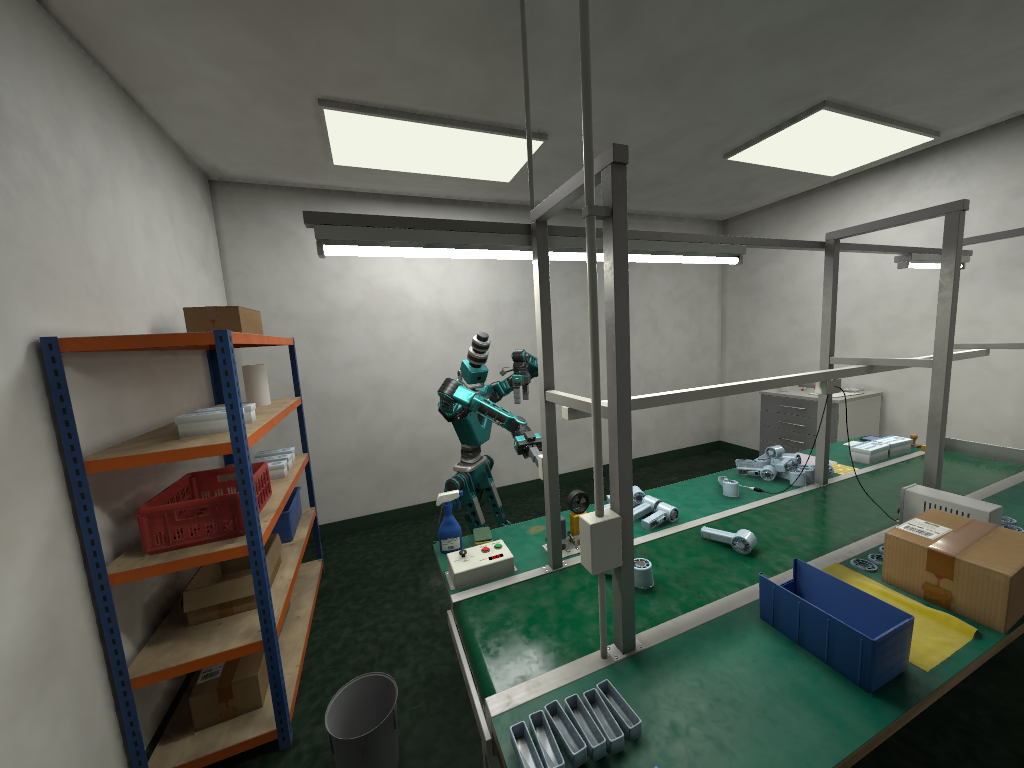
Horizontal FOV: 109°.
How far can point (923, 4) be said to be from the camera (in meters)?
1.422

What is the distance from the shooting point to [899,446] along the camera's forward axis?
6.605 feet

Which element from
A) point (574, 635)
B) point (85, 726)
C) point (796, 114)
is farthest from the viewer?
point (796, 114)

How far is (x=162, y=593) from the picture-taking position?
5.001ft

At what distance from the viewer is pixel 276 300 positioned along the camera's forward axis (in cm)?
270.1

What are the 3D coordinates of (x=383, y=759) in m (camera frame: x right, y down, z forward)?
(-0.438, 1.279, 1.252)

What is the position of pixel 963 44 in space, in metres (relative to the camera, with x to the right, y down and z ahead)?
(2.024, -1.522, 1.649)

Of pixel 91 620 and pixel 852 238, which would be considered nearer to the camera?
pixel 91 620

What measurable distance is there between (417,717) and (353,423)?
201.2 cm

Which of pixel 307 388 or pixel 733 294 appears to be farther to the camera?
pixel 733 294

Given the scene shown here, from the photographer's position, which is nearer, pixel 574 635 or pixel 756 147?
pixel 574 635

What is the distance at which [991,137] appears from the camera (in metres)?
2.391

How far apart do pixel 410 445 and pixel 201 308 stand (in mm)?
1786

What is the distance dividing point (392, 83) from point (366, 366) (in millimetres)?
1890

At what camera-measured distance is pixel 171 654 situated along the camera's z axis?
4.286 feet

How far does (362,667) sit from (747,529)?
1.829m

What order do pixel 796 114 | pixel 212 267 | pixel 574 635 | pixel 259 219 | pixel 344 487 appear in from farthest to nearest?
pixel 344 487, pixel 259 219, pixel 212 267, pixel 796 114, pixel 574 635

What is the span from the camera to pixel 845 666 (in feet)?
2.557

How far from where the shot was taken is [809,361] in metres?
3.510

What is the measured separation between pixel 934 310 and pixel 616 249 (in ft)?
11.493

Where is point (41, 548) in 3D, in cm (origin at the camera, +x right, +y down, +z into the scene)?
(-130.0, 45.4, 101.5)

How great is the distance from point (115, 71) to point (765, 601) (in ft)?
9.788

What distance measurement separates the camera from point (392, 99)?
1789mm
